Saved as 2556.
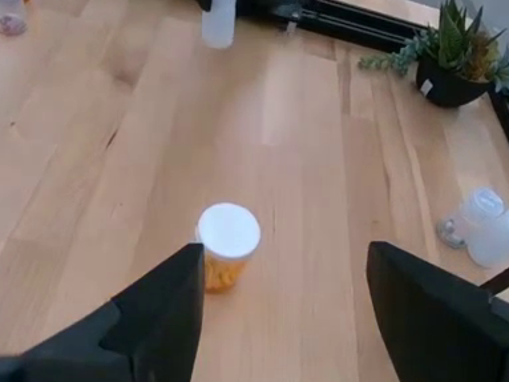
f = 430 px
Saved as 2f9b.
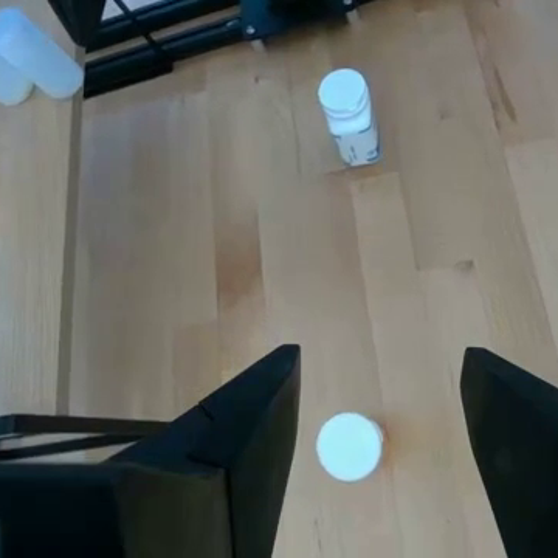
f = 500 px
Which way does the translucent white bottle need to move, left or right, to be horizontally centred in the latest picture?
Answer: Right.
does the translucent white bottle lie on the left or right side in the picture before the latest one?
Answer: Right.
